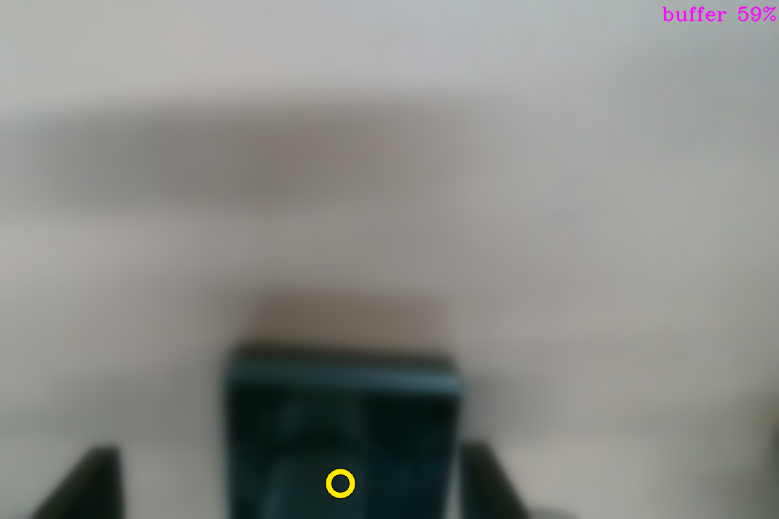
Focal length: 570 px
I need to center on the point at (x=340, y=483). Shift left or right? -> right
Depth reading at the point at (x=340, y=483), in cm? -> around 17.9 centimetres
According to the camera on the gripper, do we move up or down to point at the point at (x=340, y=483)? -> down
